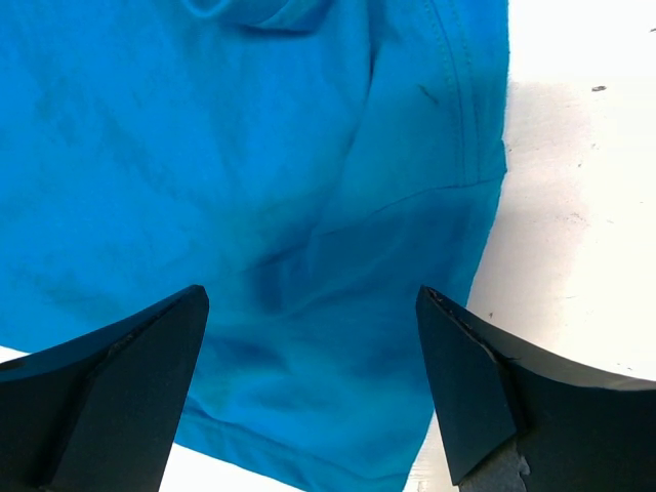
1. Test item: indicate whether the blue fabric at column 256, row 154 is located left or right of the gripper. Answer in JSON.
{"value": "left"}
2. What's the approach-axis offset to the blue fabric at column 256, row 154 from the fingertips in cm? Answer in JSON.
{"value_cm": 5.2}
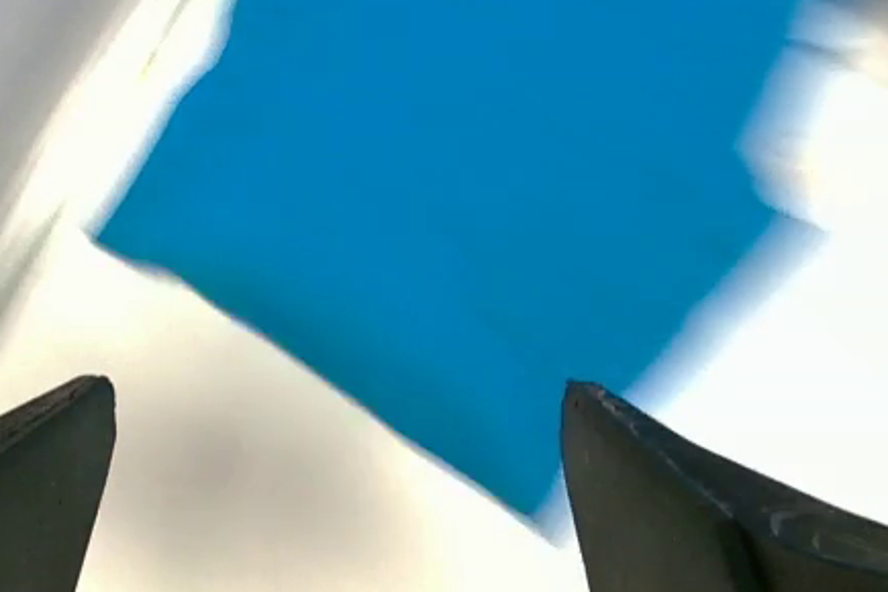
3. Test item: indicate whether the blue t-shirt at column 480, row 158 is located left or right of the gripper. Answer in JSON.
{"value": "right"}
4. What's the approach-axis offset to the blue t-shirt at column 480, row 158 from the fingertips in cm? Answer in JSON.
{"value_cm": 20.5}
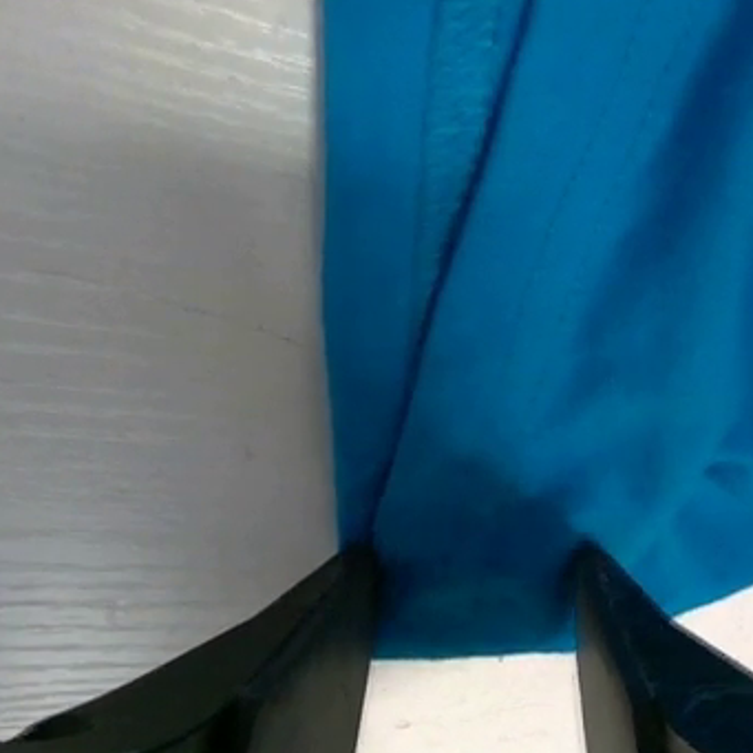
5. Test item: indicate whether the blue hem at column 740, row 263 is located left or right of the gripper. Answer in JSON.
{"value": "right"}
6. What's the approach-axis offset to the blue hem at column 740, row 263 from the fingertips in cm? Answer in JSON.
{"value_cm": 1.7}
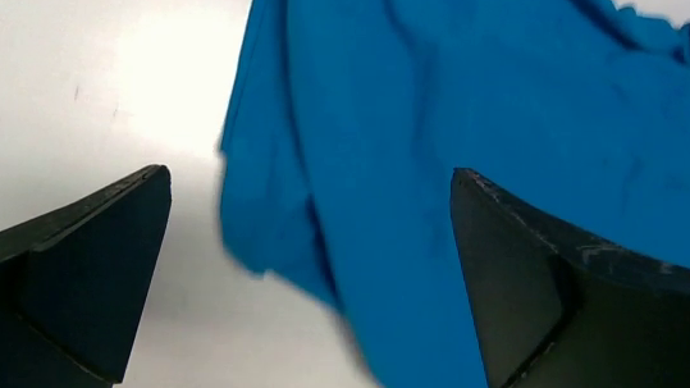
7. Test item: indicate whether the blue t-shirt at column 464, row 104 is located left or right of the gripper. Answer in JSON.
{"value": "right"}
8. What's the approach-axis offset to the blue t-shirt at column 464, row 104 from the fingertips in cm? Answer in JSON.
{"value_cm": 16.4}
